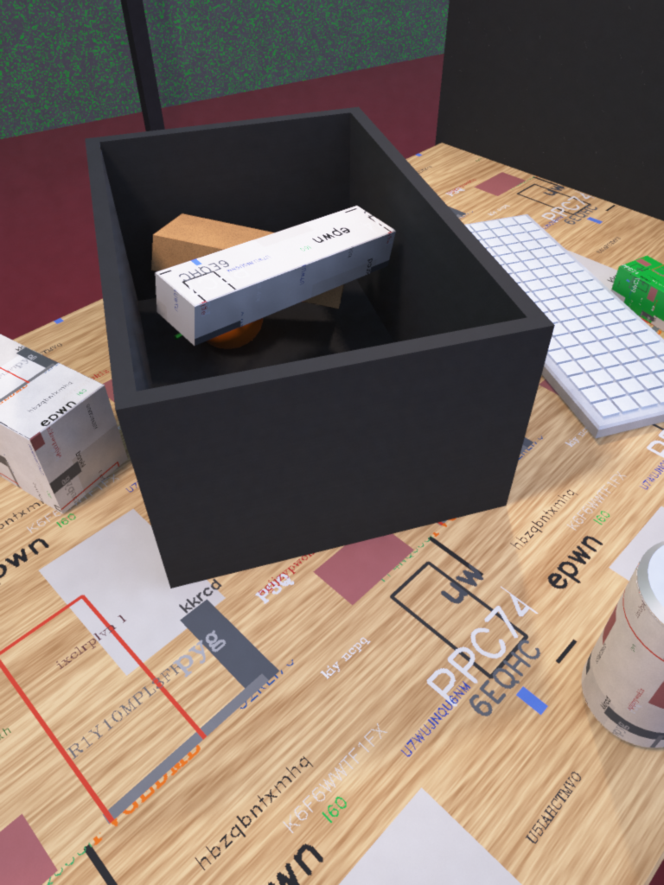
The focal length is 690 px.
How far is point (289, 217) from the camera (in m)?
0.719
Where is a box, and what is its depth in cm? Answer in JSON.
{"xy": [271, 273], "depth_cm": 51.1}
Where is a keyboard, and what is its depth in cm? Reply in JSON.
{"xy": [589, 331], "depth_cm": 67.2}
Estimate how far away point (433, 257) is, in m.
0.542
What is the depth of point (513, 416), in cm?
46.3
